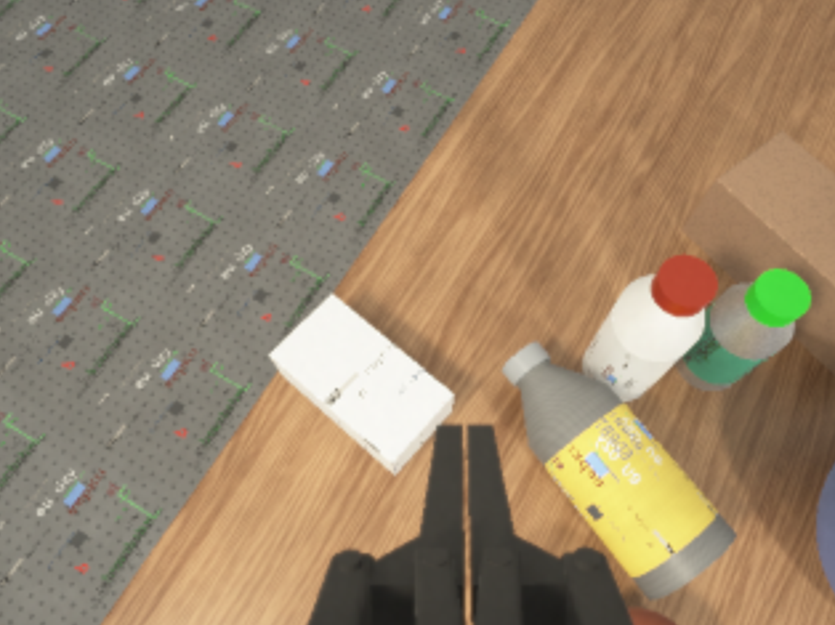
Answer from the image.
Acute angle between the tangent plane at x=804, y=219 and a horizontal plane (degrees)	0
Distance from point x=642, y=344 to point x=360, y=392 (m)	0.168
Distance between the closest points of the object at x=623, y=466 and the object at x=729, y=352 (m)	0.061
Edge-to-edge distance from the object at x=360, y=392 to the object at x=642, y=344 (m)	0.095
